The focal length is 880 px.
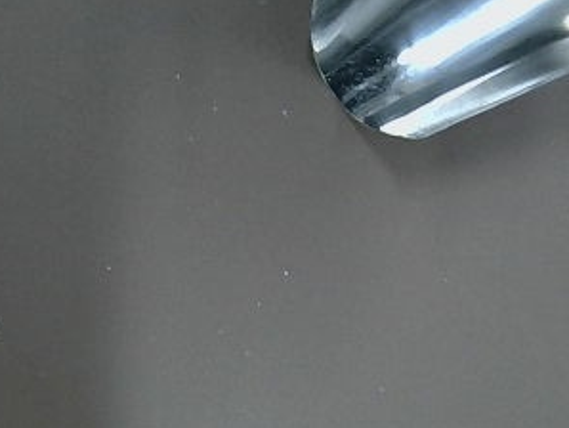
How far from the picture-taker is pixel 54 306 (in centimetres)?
35.2

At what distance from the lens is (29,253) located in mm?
352

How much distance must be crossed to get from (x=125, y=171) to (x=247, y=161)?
0.049 meters

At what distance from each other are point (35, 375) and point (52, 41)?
0.435 ft

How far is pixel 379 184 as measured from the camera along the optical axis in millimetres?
357

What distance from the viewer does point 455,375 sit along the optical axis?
359mm

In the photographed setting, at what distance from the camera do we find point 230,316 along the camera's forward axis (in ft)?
1.164

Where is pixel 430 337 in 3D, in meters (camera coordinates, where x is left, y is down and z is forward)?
(-0.060, 0.050, 0.359)

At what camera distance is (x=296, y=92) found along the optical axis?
35.6cm

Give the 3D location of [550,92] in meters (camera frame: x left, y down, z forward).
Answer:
(-0.107, -0.048, 0.360)

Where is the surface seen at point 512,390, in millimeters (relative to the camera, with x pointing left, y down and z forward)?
(-94, 73, 360)

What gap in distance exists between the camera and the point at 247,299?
13.99 inches

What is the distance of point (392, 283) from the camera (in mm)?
358

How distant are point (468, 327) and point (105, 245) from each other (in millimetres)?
151

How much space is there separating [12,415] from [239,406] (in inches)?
3.62

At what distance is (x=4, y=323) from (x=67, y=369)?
31 millimetres

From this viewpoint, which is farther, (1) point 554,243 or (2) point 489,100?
(1) point 554,243

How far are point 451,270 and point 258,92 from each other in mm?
105

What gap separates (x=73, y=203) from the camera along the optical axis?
0.353 metres
